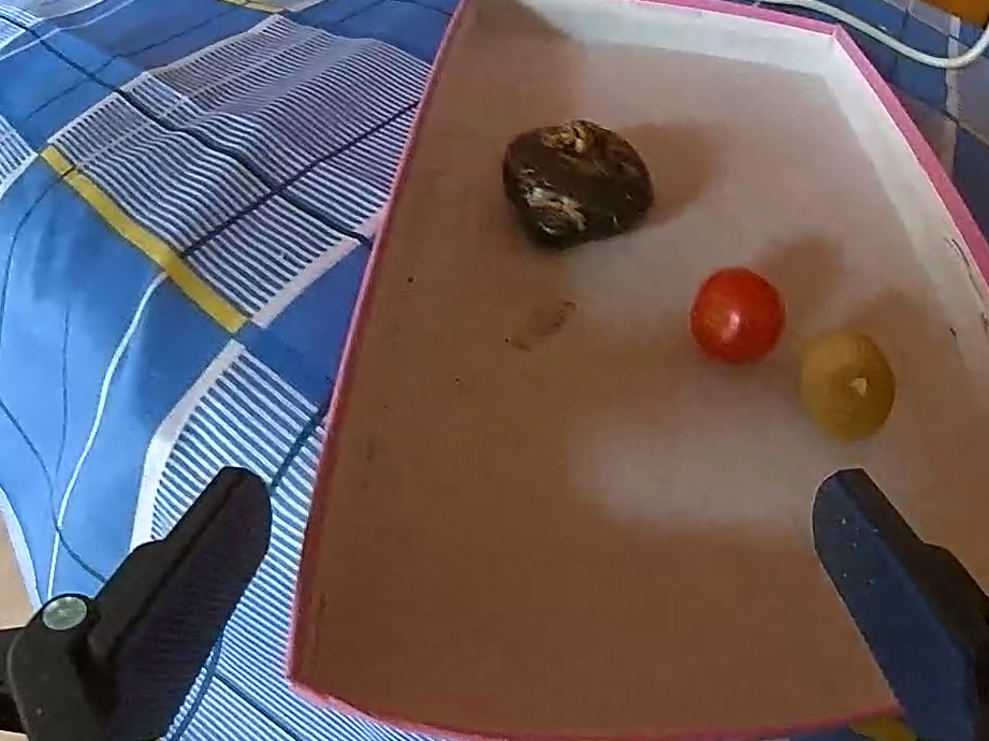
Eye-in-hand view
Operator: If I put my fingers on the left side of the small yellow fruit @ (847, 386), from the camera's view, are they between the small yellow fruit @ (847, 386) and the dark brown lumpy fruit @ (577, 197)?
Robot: Yes
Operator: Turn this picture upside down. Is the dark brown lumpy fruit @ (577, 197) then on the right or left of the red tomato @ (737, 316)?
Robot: Right
